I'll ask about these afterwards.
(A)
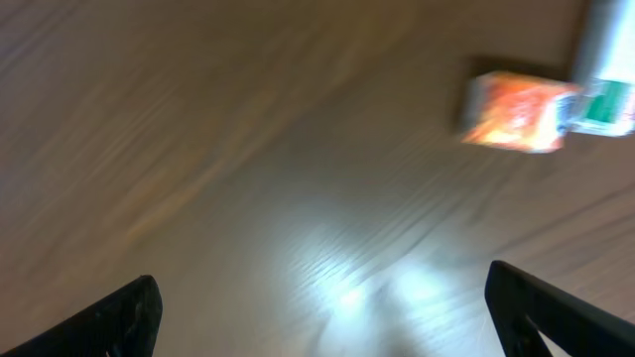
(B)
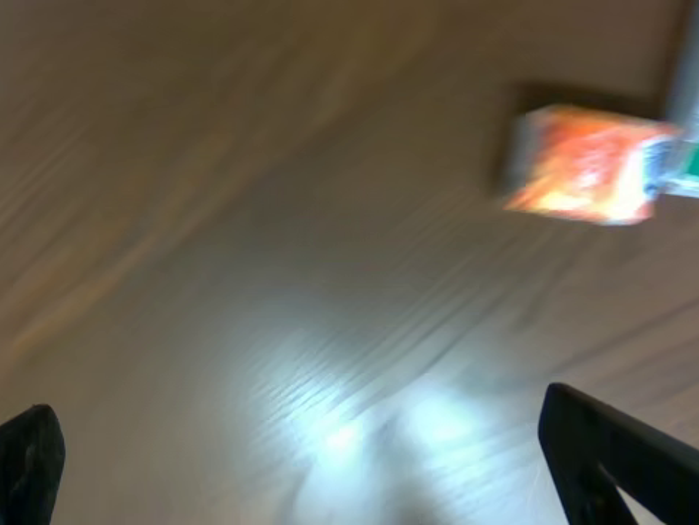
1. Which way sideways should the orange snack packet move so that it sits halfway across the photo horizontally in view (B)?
left
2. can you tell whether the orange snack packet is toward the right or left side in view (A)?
right
